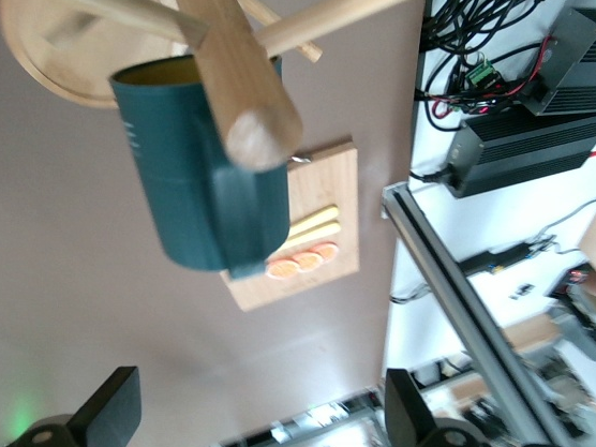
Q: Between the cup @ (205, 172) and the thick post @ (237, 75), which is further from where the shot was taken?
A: The cup.
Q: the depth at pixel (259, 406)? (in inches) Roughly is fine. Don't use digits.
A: Fifty-five inches.
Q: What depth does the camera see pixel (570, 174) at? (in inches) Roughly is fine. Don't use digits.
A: Thirty-three inches.
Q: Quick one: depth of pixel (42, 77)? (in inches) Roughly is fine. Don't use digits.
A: Fourteen inches.
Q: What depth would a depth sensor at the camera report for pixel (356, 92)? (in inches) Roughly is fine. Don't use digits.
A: Twenty inches.
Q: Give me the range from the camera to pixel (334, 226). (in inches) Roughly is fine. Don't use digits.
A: Twenty-six inches.
